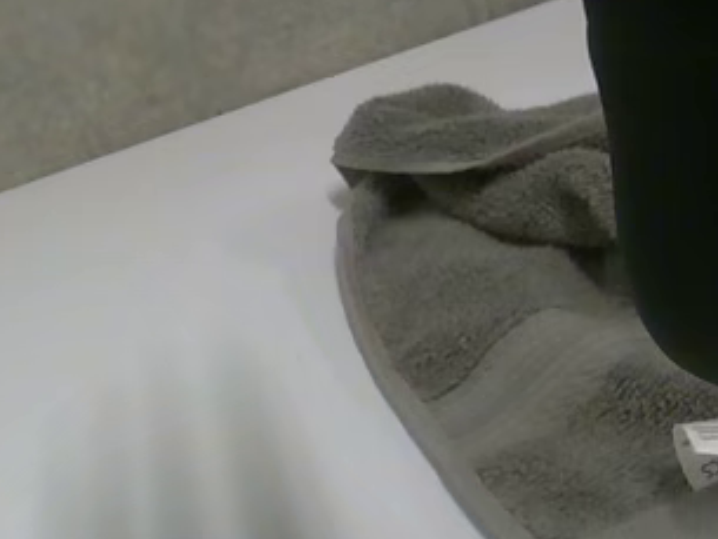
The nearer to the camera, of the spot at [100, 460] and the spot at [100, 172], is the spot at [100, 460].
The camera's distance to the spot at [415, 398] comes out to 37 cm.
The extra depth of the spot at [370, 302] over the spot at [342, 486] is 8 cm.
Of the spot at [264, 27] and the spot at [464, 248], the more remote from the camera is the spot at [264, 27].
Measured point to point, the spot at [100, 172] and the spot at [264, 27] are 17 cm apart.
